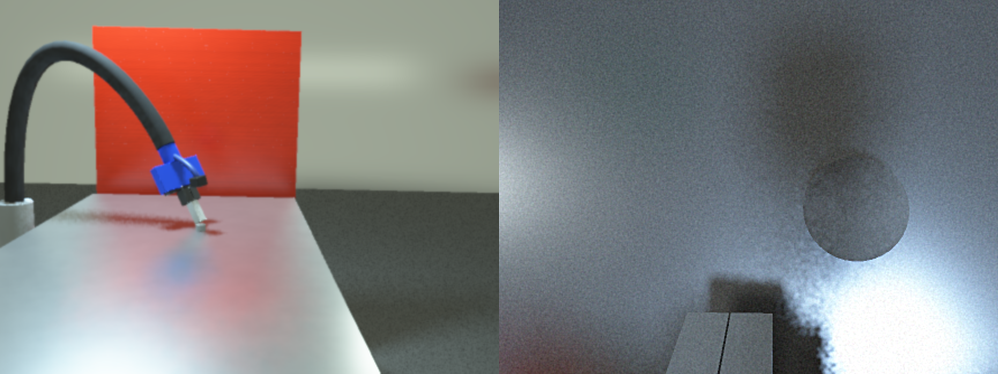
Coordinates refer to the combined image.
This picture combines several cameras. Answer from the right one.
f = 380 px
camera to the cap at (856, 209) distance pls
Approx. 8.1 cm.

Based on this photo, what's the distance between the spot at (780, 310) and the cap at (856, 209)?
Approx. 3.4 cm.

From the camera, how far is the spot at (696, 94)?
Approx. 11.0 cm.

